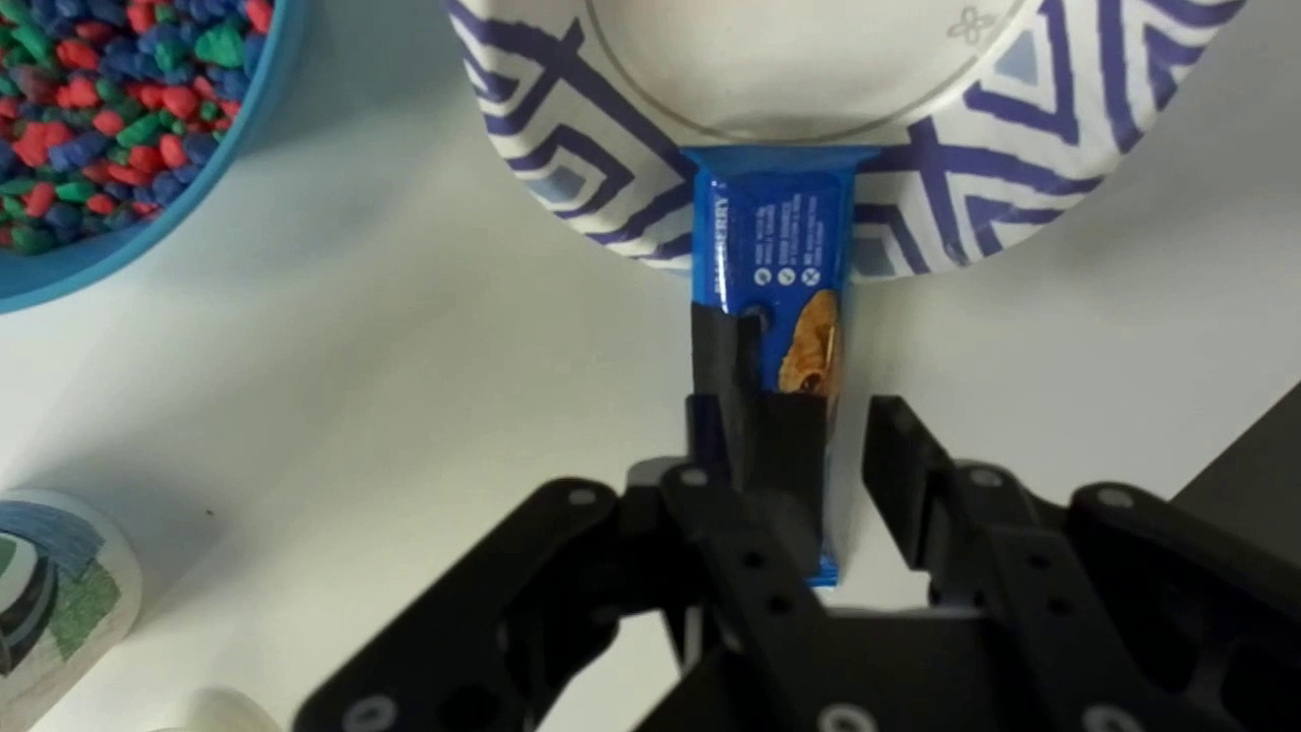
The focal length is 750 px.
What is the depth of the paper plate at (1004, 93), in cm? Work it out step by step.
Actual size ~ 13.7 cm
Edge pixels: (491, 139), (1138, 139)
Apparent size = 1138 - 491 = 647 px
Distance = focal length * actual size / apparent size = 750 * 13.7 / 647 = 15.9 cm
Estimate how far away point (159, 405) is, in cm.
22.6
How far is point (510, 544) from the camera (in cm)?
10.6
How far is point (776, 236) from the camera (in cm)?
17.6
